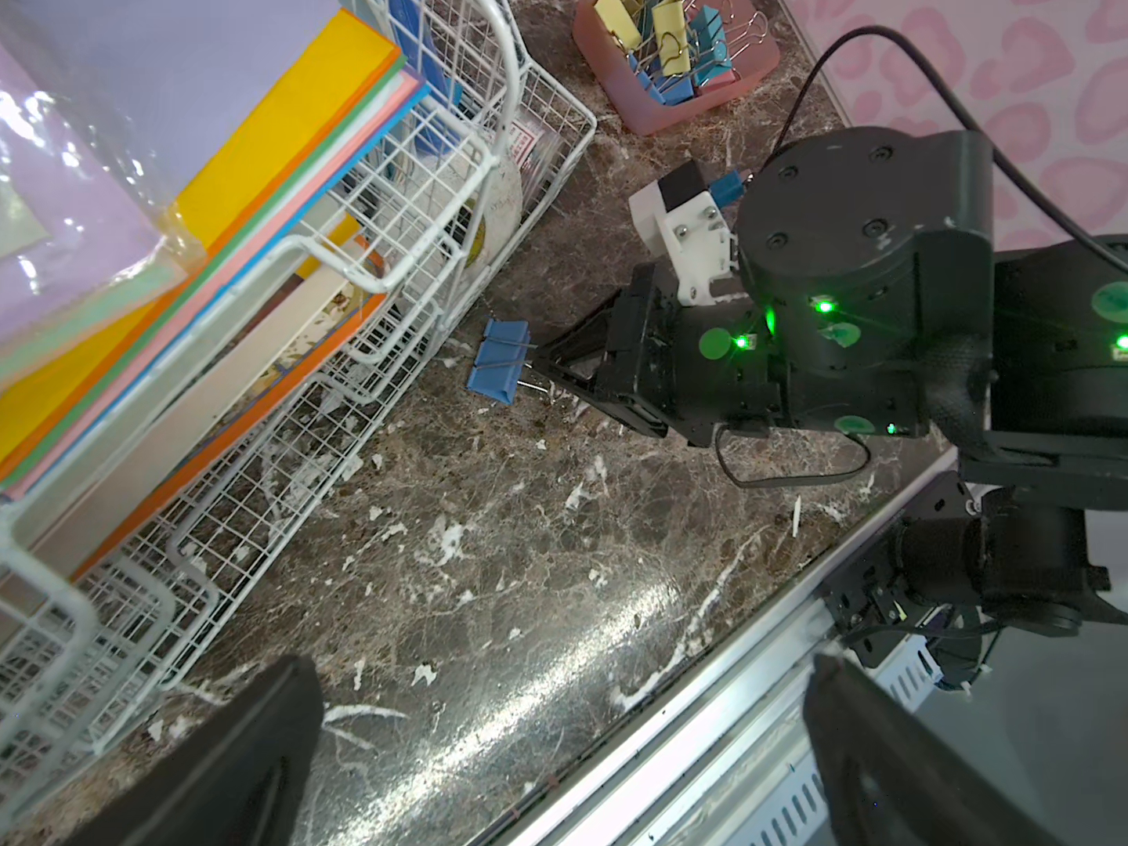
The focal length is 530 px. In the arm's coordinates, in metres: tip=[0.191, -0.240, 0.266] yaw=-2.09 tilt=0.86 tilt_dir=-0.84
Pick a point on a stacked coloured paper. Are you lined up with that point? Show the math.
Stacked coloured paper: pixel (283, 161)
Where the gripper would land, going straight down: (419, 612)
Gap right in the picture ≈ -0.068 m
Gap up in the picture ≈ 0.119 m
Picture right, in the arm's axes = (cos(yaw), sin(yaw)) = (cos(-2.09), sin(-2.09)) = (-0.496, -0.868)
Picture up, in the arm's axes = (-sin(yaw), cos(yaw)) = (0.868, -0.496)
Move = gap right × picture right + gap up × picture up = -0.068 × (-0.496, -0.868) + 0.119 × (0.868, -0.496) = (0.137, 0.000) m
Goal = tip + move = (0.191, -0.240) + (0.137, 0.000) = (0.328, -0.240) m
Length of the move = √(0.137² + 0.000²) = 0.137 m
Lined up (within 0.02 m)? 0.137 ≥ 0.02, so no
